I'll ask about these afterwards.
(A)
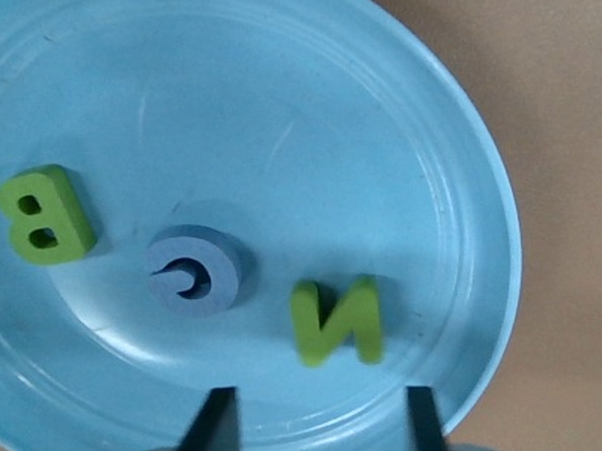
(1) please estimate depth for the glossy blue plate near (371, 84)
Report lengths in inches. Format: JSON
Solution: {"estimate_in": 6.4}
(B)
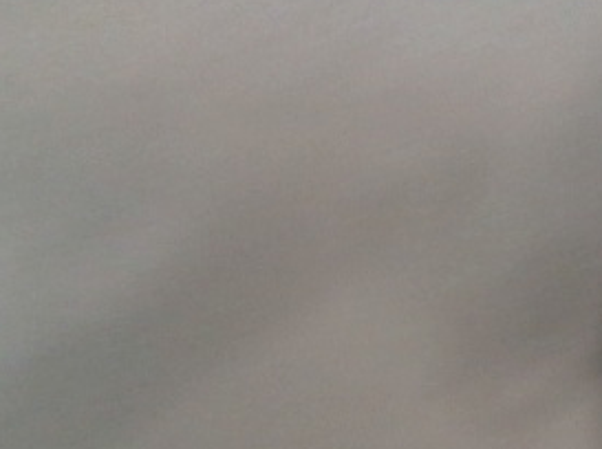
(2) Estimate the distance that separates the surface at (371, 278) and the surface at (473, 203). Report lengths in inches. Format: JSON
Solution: {"estimate_in": 1.2}
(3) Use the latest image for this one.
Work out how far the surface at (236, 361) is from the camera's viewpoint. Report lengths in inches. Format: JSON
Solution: {"estimate_in": 8.4}
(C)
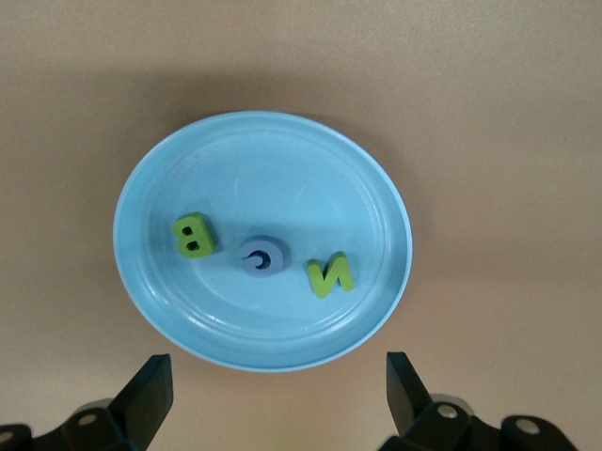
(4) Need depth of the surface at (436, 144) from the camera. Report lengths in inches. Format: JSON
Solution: {"estimate_in": 9.2}
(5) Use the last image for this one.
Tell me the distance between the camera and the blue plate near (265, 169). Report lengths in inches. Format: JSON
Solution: {"estimate_in": 9.3}
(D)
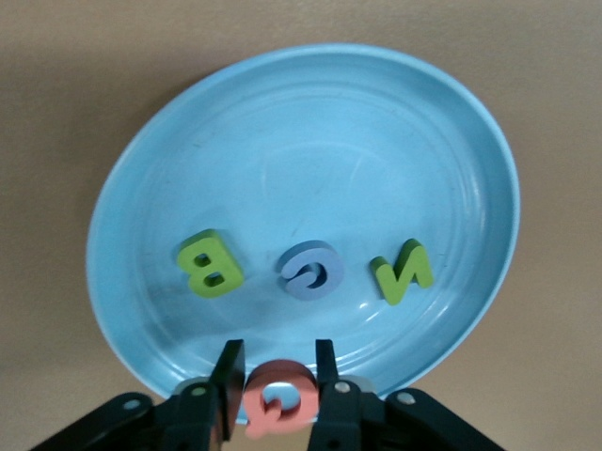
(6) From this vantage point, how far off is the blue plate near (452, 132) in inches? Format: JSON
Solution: {"estimate_in": 6.3}
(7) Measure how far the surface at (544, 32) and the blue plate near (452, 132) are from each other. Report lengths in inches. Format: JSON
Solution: {"estimate_in": 2.5}
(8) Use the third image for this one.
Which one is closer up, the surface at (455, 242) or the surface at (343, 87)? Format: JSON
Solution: {"estimate": "surface at (343, 87)"}
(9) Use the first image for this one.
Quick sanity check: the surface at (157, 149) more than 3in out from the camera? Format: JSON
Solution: {"estimate": true}
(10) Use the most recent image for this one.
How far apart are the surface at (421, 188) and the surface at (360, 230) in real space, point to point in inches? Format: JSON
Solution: {"estimate_in": 1.4}
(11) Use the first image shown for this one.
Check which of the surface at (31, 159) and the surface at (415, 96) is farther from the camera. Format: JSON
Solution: {"estimate": "surface at (31, 159)"}
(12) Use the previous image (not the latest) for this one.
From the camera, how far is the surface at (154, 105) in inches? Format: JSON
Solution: {"estimate_in": 8.9}
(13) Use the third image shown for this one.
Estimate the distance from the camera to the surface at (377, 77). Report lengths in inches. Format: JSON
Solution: {"estimate_in": 8.5}
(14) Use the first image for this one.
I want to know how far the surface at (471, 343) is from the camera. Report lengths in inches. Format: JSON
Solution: {"estimate_in": 7.3}
